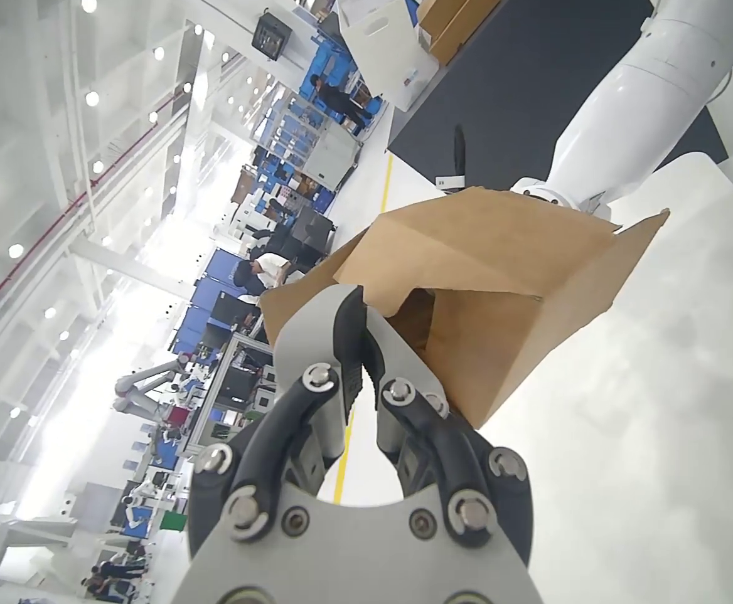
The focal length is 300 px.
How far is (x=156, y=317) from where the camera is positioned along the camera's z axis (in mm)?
6939

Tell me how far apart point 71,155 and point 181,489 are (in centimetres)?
711.4

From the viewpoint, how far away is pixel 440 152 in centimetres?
105.6

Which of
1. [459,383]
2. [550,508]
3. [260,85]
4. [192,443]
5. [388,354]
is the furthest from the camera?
[260,85]

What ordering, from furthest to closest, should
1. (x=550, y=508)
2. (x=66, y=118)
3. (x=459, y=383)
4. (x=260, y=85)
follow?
(x=260, y=85) → (x=66, y=118) → (x=550, y=508) → (x=459, y=383)

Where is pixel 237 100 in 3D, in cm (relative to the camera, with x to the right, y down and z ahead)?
(-309.7, -485.9, 708.5)

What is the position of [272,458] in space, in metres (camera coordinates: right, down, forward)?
(-0.022, 0.036, 0.068)

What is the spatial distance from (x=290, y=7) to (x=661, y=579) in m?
8.225

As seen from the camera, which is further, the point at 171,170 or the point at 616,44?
the point at 171,170

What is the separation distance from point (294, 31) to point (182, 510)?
985.2 centimetres

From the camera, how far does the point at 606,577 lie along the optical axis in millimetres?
314

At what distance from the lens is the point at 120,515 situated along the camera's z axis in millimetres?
5486

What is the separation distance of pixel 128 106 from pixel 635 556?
9146 mm

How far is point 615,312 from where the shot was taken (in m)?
0.442

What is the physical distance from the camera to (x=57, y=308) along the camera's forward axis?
6143 millimetres

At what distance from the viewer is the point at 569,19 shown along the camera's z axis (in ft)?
2.375

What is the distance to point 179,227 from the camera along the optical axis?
293.24 inches

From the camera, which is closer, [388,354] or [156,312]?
[388,354]

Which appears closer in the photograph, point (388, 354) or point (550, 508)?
point (388, 354)

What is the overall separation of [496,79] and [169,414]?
3.423 m

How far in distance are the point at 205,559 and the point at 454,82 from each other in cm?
111.9

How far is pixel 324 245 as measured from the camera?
4821mm

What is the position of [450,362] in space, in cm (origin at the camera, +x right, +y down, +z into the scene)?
(4.1, 2.9, 14.5)
